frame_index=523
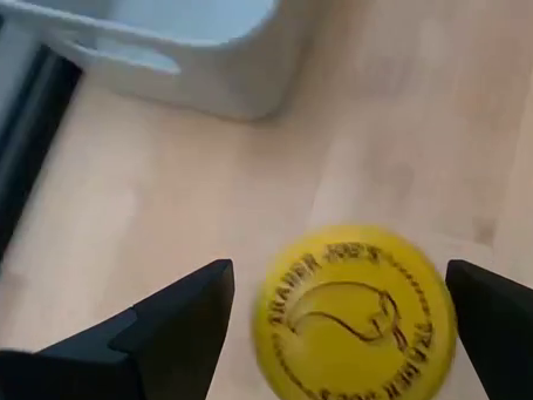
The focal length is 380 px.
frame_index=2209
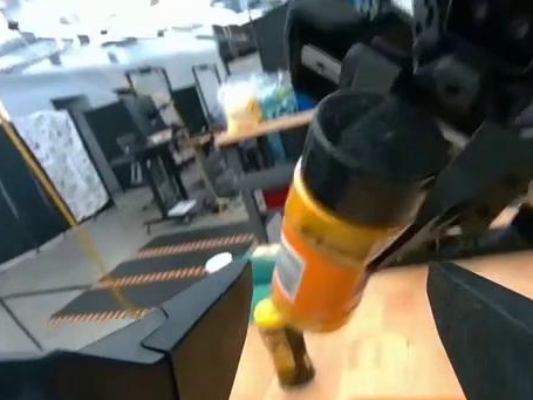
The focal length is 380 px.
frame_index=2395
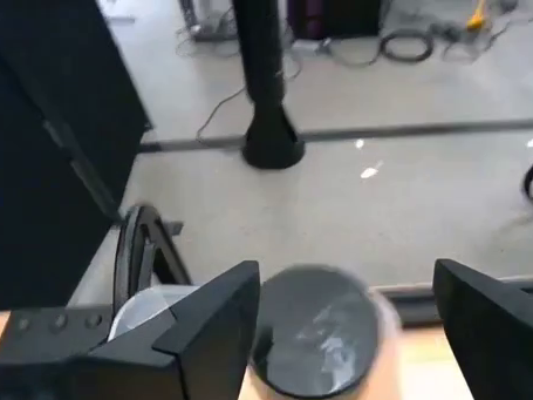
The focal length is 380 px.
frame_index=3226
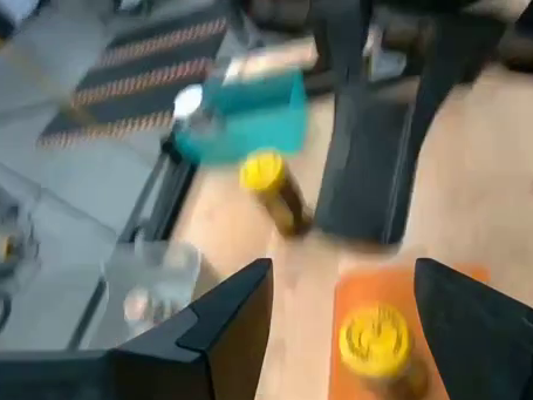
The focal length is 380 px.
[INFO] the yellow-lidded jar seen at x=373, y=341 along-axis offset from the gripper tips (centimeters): 11.1
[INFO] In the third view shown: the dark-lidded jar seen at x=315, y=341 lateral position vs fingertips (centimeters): left by 0.7
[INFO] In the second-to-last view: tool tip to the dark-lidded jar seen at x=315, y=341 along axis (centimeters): 2.0
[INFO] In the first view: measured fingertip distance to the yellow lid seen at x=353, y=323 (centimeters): 2.2
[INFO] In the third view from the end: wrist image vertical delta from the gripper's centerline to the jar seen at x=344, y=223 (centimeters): up by 1.2
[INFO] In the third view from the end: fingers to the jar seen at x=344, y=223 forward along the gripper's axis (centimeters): 1.4
